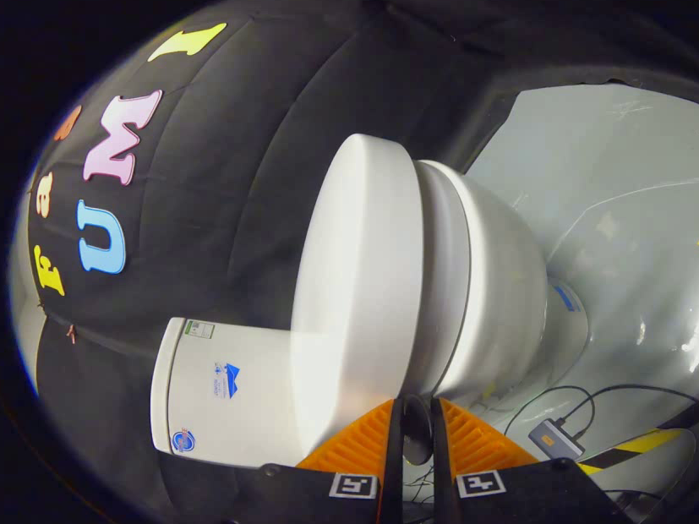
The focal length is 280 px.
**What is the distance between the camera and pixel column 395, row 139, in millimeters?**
749 mm.

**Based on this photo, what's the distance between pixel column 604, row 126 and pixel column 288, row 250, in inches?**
38.1 in.

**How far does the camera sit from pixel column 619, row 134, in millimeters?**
278 mm.

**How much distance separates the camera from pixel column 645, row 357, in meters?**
0.181 m.

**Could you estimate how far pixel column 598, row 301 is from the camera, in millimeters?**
292 mm.

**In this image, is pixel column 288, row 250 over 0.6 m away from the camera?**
Yes.

